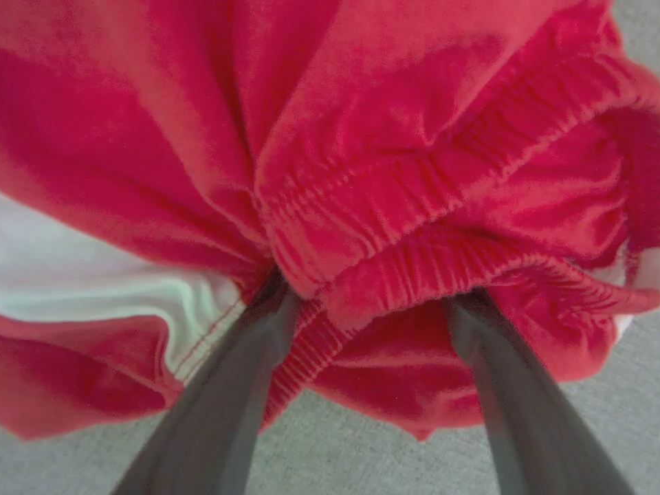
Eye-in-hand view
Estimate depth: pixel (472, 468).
12.5 cm

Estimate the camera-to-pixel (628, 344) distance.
11.5 cm

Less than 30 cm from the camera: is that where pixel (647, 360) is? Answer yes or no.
Yes

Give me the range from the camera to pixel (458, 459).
12.4 cm

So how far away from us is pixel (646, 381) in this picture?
11.9 cm

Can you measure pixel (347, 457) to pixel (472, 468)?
4.8 cm

